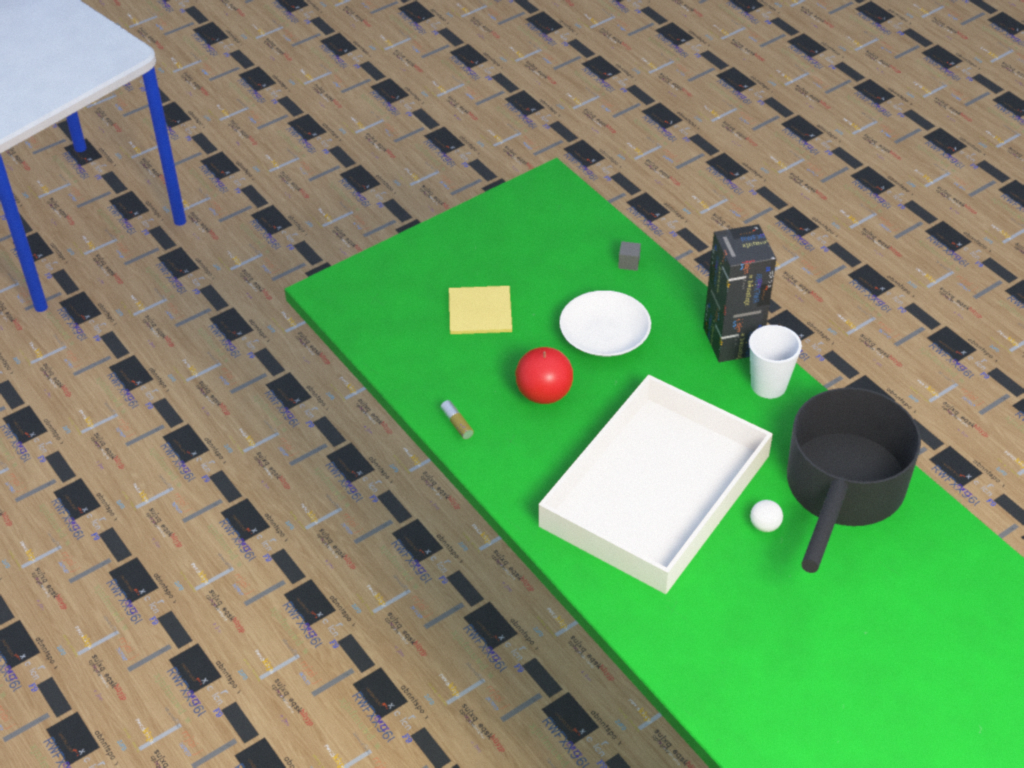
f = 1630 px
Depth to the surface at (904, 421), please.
7.3 ft
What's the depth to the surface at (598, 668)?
9.5 ft
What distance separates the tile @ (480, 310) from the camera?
8.1 ft
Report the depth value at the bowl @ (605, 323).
8.1 ft
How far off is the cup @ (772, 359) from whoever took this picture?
7.8 ft
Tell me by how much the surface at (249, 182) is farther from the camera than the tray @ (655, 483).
5.1 ft
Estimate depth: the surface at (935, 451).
10.6 ft
